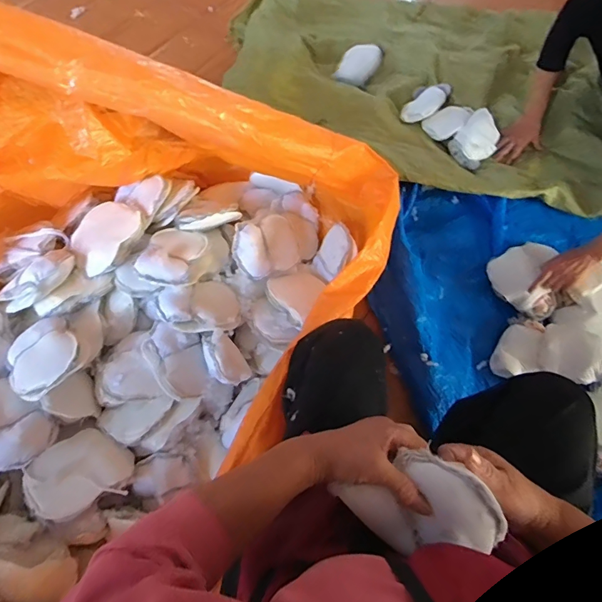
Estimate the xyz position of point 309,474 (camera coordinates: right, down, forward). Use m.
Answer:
(0.009, 0.174, 0.417)

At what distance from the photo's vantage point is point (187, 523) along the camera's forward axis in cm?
35.6

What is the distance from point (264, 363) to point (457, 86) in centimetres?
108.1

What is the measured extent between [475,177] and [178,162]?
2.666ft

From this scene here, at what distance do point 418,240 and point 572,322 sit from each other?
419 millimetres

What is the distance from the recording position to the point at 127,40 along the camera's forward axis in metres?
1.505

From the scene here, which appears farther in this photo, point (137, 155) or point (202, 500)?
point (137, 155)

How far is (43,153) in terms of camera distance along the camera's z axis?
789mm

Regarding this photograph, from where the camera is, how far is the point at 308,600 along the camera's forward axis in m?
0.276

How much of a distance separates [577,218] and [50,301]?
135.1 cm

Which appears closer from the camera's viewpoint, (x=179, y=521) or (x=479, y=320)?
(x=179, y=521)

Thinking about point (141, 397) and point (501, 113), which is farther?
point (501, 113)

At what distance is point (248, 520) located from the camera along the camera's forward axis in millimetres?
385

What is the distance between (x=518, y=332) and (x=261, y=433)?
2.247 ft

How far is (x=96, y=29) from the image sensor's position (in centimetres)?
152.5

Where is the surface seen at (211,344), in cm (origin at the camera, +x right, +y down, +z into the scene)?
(-18.6, 9.0, 85.6)

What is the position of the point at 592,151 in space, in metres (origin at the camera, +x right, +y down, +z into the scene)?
(0.838, -0.431, 1.191)

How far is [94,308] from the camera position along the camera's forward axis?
89.5cm

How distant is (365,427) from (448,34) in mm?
1559

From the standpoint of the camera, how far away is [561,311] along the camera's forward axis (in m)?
1.012

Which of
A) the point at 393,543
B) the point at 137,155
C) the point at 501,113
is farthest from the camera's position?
the point at 501,113

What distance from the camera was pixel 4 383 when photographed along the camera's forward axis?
30.41 inches

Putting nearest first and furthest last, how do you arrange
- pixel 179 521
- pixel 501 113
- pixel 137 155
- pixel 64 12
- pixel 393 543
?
pixel 179 521
pixel 393 543
pixel 137 155
pixel 501 113
pixel 64 12
